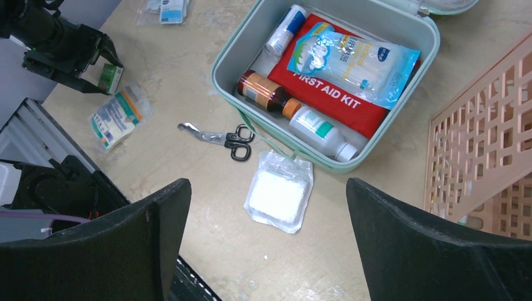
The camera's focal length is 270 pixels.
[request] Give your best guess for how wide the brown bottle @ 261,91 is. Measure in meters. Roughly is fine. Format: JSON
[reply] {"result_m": 0.04}
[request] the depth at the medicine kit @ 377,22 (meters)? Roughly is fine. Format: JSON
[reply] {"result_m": 0.39}
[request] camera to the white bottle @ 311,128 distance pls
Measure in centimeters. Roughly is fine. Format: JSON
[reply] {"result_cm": 38}
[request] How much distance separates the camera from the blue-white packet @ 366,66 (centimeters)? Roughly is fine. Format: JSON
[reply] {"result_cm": 39}
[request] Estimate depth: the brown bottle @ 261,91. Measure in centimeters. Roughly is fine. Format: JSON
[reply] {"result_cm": 41}
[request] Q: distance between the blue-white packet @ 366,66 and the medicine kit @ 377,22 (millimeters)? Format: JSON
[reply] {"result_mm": 66}
